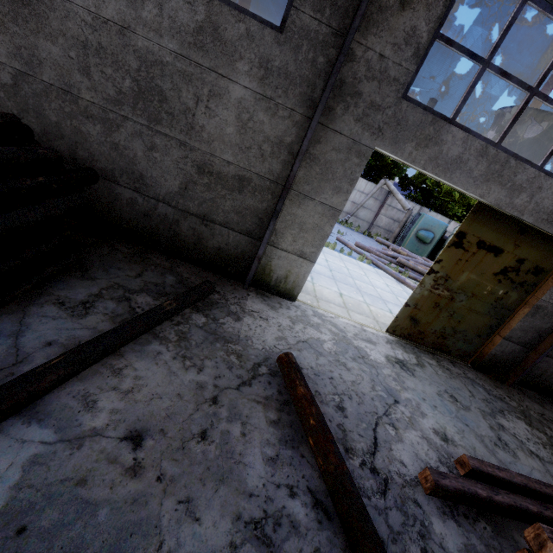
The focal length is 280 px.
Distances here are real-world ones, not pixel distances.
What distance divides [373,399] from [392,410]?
37 cm

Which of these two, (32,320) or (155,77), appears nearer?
(32,320)

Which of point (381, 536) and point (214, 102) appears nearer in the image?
point (381, 536)

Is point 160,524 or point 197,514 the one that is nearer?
point 160,524

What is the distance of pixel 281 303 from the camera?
6.73m

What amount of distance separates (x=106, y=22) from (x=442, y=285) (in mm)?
8796

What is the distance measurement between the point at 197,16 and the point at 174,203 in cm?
324

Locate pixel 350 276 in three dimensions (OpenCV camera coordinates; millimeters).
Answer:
(2983, 17, 11164)

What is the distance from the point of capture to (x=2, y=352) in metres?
3.13

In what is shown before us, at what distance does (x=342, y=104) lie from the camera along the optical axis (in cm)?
521

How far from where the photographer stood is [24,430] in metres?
2.61

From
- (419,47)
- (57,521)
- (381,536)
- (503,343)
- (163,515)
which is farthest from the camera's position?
(503,343)

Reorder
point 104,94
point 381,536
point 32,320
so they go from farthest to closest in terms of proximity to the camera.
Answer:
point 104,94 > point 32,320 > point 381,536

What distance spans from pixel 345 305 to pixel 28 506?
7.52 m

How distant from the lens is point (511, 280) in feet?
22.8

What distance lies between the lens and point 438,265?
22.3 ft

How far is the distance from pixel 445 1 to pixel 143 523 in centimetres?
807

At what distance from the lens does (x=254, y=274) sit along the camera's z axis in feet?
22.0

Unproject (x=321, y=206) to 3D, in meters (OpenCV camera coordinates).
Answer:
(0.99, -1.53, 6.01)

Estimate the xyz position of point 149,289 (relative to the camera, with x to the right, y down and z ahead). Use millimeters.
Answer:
(-2377, 235, 5191)

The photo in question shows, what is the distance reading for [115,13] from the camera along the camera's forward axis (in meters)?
4.69

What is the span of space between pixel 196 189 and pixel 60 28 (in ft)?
11.0

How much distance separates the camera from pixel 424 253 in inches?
756
